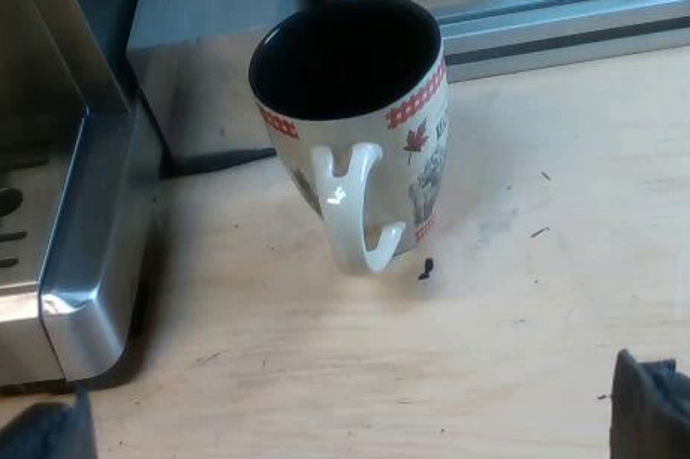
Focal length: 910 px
What gripper opening do I need for the white mug? Tell me briefly.
Something like 7.8 cm.
Check the length of the white mug. Tell me briefly.
close to 12.1 cm
What's the straight distance from the counter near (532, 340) over to the white mug near (359, 115)? Tell me briefly.
Roughly 12.6 cm.
Along the viewing direction, how far away is the white mug? Tell me briefly.
Roughly 36.1 cm.
